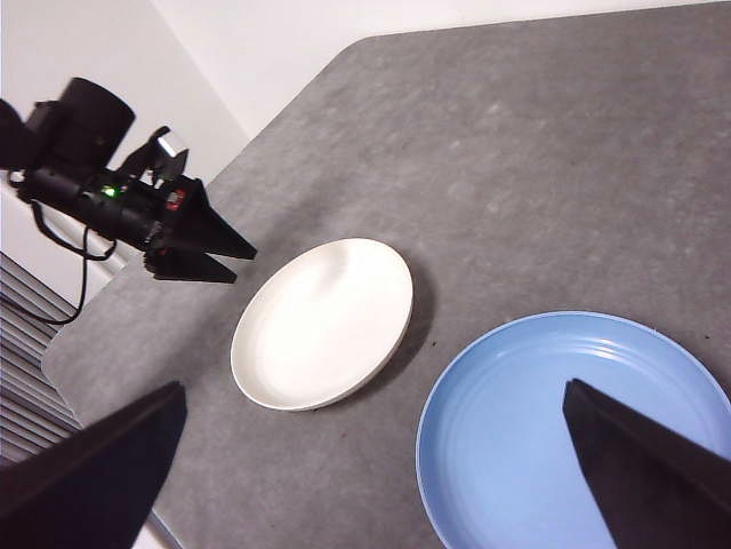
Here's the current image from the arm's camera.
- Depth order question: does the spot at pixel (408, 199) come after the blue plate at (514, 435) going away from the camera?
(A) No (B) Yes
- (B) Yes
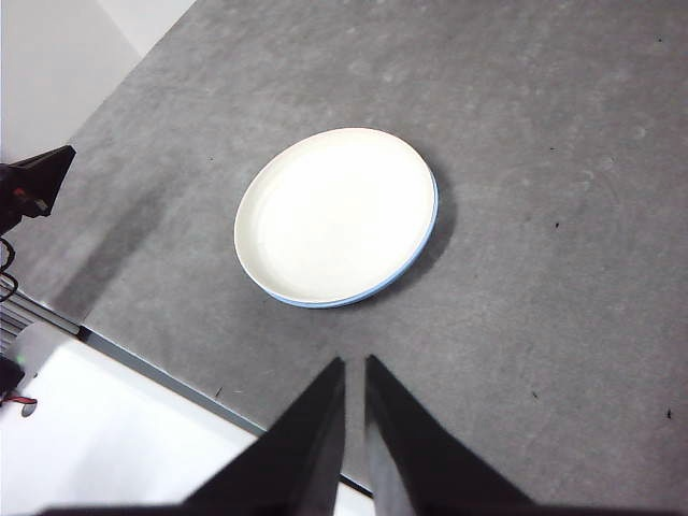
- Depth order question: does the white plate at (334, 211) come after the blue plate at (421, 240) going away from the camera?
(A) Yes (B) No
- (A) Yes
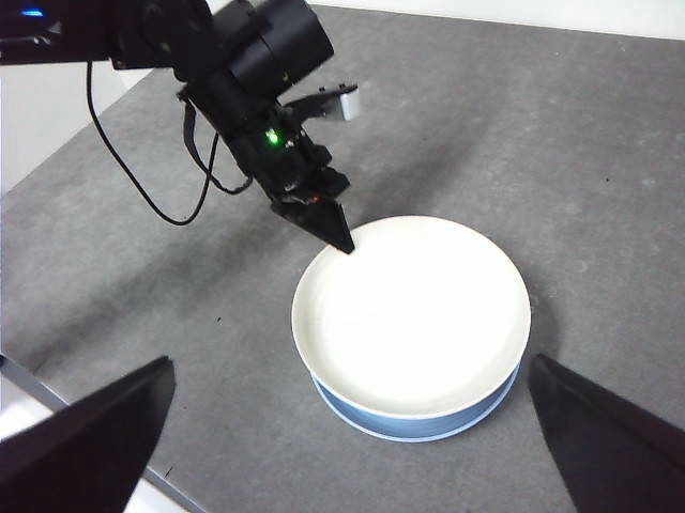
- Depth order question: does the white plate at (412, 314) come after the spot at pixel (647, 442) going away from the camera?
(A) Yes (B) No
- (A) Yes
